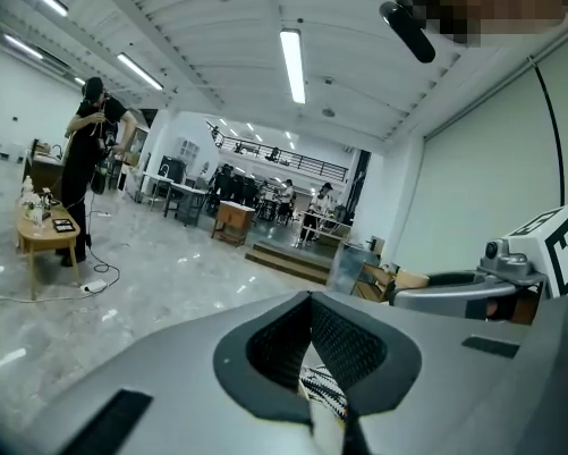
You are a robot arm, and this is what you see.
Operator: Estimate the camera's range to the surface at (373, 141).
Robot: About 276.3 centimetres.
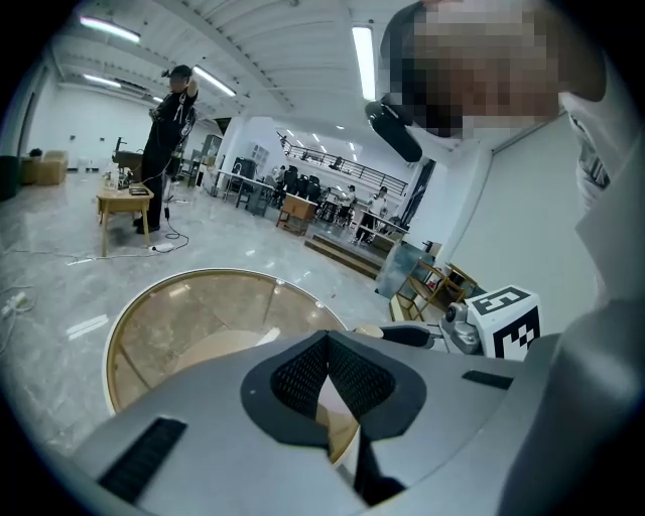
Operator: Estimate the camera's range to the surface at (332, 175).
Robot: About 428.8 centimetres.
